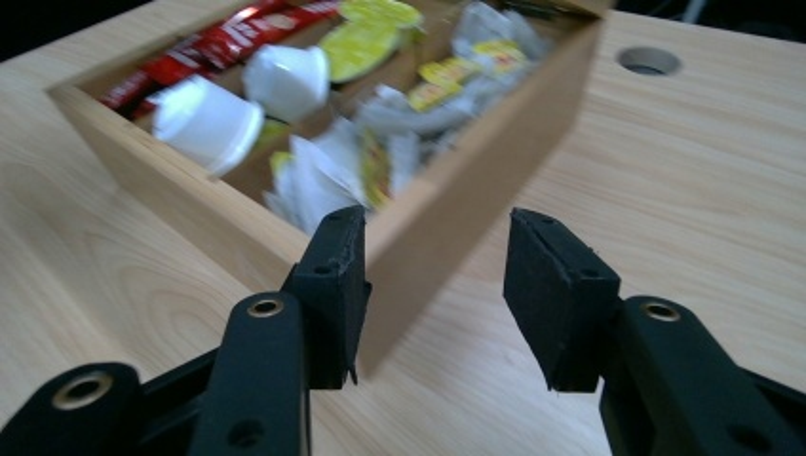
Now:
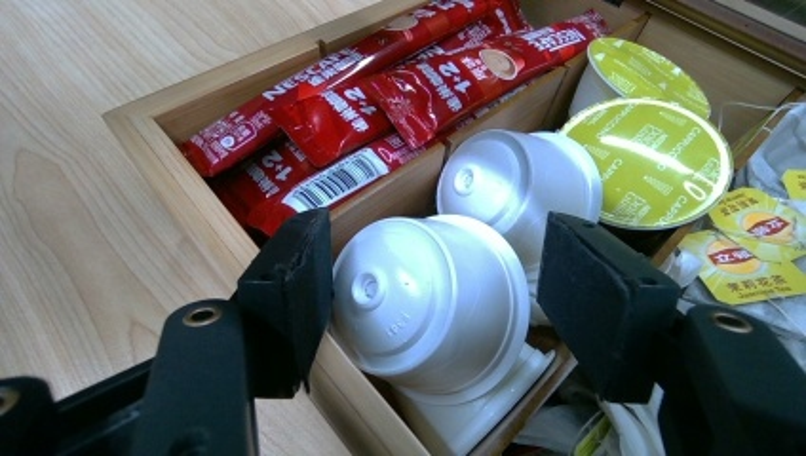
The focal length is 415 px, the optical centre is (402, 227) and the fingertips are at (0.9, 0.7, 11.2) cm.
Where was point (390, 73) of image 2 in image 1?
[207, 35]
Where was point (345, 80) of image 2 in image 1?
[185, 47]
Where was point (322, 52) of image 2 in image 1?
[180, 42]
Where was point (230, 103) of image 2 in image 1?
[121, 74]
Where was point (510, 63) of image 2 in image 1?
[288, 21]
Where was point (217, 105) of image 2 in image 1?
[114, 76]
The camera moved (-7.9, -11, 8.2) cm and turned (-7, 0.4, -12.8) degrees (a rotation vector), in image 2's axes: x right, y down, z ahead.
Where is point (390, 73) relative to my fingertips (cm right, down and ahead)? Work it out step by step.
Match in image 1: (207, 35)
Lens distortion: small
Corrected for the turn = (207, 35) rotated by (7, -0.4, 12.8) degrees = (246, -74)
Disparity in y = -74 - 73 = -147 px
Pixels from centre = -74 - 227 = -301 px
Depth = (focal length * move down - pixels from centre * move ahead) / disparity = (415 * (-11) - (-301) * 8.2) / (-147) = (-4565 - (-2468.2)) / (-147) = -2096.8 / (-147) = 14.3 cm
Right of the camera = (x - centre x) * depth / focal length = (390 - 402) * 14.3 / 415 = -0.4 cm
Down from the camera = (y - centre y) * depth / focal length = (73 - 227) * 14.3 / 415 = -5.3 cm
Offset = (right, down, depth) - fingertips = (-0.4, -5.3, 14.3) - (0.9, 0.7, 11.2) = (-1.3, -6.0, 3.1) cm
Would the fingertips close on that exact spot? no
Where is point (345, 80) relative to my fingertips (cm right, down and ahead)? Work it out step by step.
Match in image 1: (185, 47)
Lens distortion: small
Corrected for the turn = (185, 47) rotated by (7, -0.4, 12.8) degrees = (220, -66)
Disparity in y = -66 - 80 = -146 px
Pixels from centre = -66 - 227 = -293 px
Depth = (focal length * move down - pixels from centre * move ahead) / disparity = (415 * (-11) - (-293) * 8.2) / (-146) = (-4565 - (-2402.6)) / (-146) = -2162.4 / (-146) = 14.8 cm
Right of the camera = (x - centre x) * depth / focal length = (345 - 402) * 14.8 / 415 = -2.0 cm
Down from the camera = (y - centre y) * depth / focal length = (80 - 227) * 14.8 / 415 = -5.2 cm
Offset = (right, down, depth) - fingertips = (-2.0, -5.2, 14.8) - (0.9, 0.7, 11.2) = (-2.9, -5.9, 3.6) cm
Would the fingertips close on that exact spot? no
